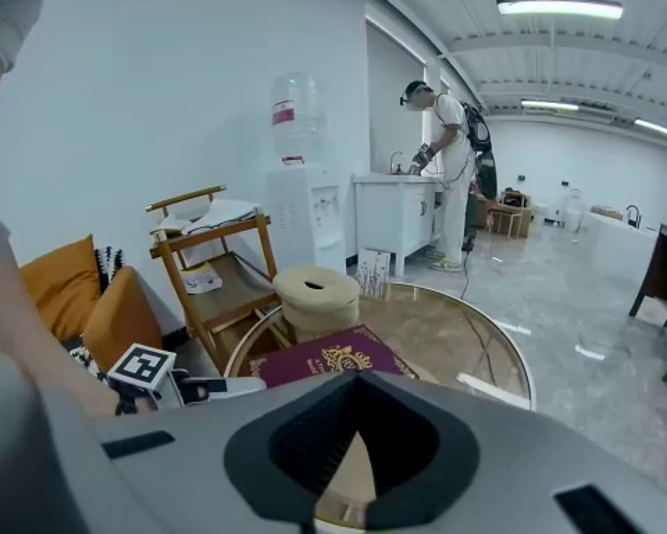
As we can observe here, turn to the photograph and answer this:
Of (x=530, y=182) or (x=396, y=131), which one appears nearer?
(x=396, y=131)

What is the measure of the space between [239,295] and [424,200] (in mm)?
1582

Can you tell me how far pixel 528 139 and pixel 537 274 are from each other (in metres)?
4.070

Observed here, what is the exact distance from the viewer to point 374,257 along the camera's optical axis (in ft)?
1.764

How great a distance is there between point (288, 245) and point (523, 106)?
5.774 meters

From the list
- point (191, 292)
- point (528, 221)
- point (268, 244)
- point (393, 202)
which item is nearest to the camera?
point (268, 244)

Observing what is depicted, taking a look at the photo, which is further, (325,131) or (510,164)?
(510,164)

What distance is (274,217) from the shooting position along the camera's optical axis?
3.665 feet

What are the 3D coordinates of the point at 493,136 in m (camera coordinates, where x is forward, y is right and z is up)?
(3.594, 3.598, 3.071)

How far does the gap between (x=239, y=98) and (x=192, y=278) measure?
1.010m

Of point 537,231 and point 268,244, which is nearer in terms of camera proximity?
point 268,244

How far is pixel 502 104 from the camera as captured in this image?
10.518 feet

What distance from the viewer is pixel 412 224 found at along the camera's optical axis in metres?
1.586

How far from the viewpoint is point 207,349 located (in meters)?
0.499

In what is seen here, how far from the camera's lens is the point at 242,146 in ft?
3.590

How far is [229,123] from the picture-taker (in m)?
1.008

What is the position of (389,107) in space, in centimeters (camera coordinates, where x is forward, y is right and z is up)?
(194.9, 56.6, 175.5)

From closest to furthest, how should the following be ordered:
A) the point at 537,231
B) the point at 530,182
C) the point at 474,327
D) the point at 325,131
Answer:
the point at 474,327 < the point at 325,131 < the point at 537,231 < the point at 530,182

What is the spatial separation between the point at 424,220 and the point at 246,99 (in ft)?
5.231

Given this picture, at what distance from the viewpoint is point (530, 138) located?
3.015m

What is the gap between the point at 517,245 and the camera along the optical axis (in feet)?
7.045

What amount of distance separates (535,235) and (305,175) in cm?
381.9

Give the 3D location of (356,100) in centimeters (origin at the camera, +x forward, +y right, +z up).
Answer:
(150.6, 15.2, 139.3)
